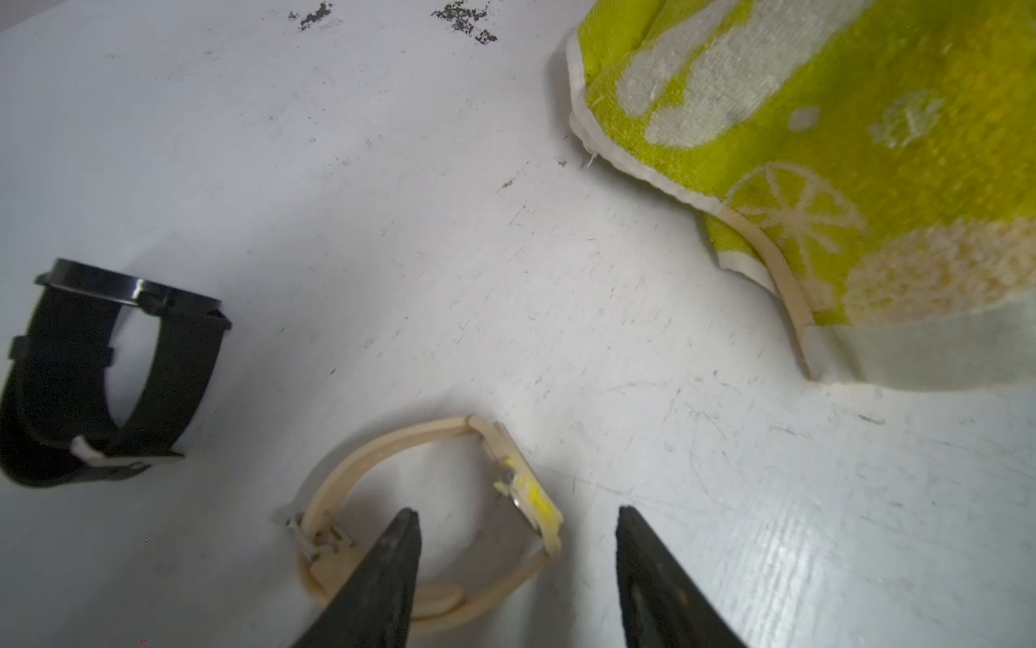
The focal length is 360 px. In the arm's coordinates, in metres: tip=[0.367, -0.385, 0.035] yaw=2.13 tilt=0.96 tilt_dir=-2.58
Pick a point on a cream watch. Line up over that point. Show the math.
Cream watch: at (518, 487)
Going straight down, the gripper lands at: (516, 522)
Gap right in the picture ≈ 0.001 m
Gap up in the picture ≈ 0.007 m
Picture right, in the arm's axes = (cos(yaw), sin(yaw)) = (cos(2.13), sin(2.13)) = (-0.531, 0.848)
Picture up, in the arm's axes = (-sin(yaw), cos(yaw)) = (-0.848, -0.531)
Move = gap right × picture right + gap up × picture up = 0.001 × (-0.531, 0.848) + 0.007 × (-0.848, -0.531) = (-0.006, -0.003) m
New position = tip + move = (0.367, -0.385) + (-0.006, -0.003) = (0.361, -0.388) m
Length of the move = √((-0.006)² + (-0.003)²) = 0.007 m
Lined up to begin with (within 0.02 m)? 0.007 < 0.02, so yes
